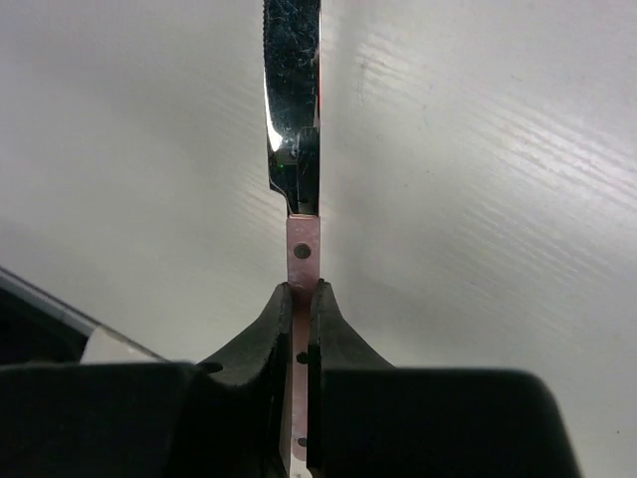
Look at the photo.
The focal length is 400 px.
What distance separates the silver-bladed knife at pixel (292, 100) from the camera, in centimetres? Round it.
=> ~11 cm
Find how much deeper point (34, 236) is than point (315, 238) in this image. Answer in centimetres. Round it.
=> ~9 cm
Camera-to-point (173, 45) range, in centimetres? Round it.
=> ~18 cm
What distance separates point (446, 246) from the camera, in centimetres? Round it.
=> ~19 cm
